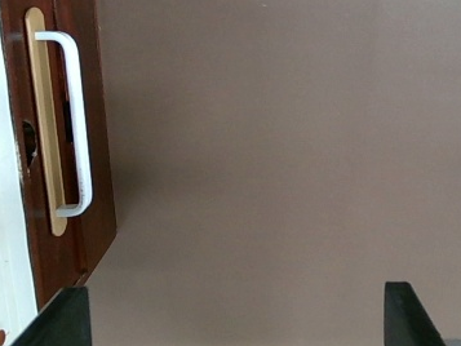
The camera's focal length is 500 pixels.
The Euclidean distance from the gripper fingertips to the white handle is 0.331 meters.
